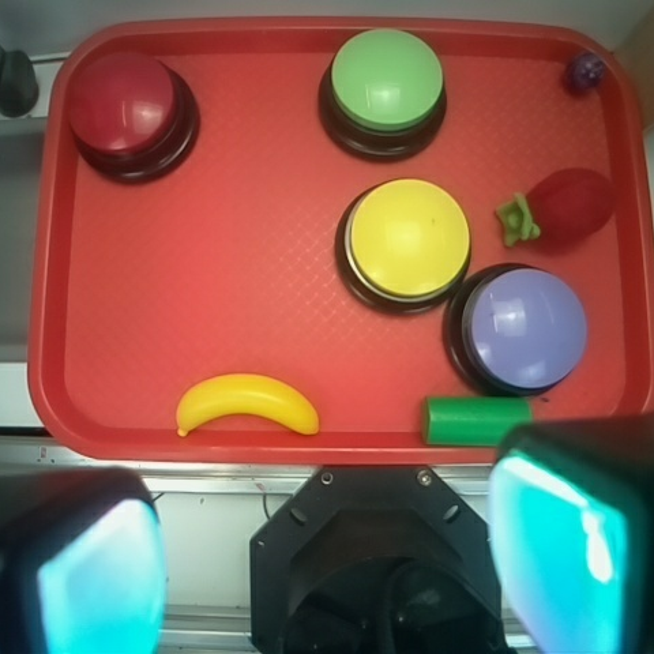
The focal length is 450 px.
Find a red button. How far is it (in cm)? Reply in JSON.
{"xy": [123, 106], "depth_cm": 26.9}
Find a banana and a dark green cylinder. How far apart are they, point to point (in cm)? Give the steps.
Banana: at (251, 405), depth ≈ 26.5 cm
Dark green cylinder: at (473, 421), depth ≈ 26.0 cm
Offset across the image ≈ 13.0 cm
Depth offset = 26.5 - 26.0 = 0.5 cm
Distance = √(offset across the image² + depth offset²) = √(13.0² + 0.5²) = 13.0 cm
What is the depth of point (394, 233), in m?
0.259
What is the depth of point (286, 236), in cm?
29.7
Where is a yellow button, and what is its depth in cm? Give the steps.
Location: (406, 240)
Opposite edges: (349, 238), (469, 238)
Size in the image = 469 - 349 = 120 px
Physical size ≈ 7.0 cm
Distance from the camera = focal length · physical size / size in the image = 450 · 7.0 / 120 = 26.2 cm
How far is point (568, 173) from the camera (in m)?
0.269
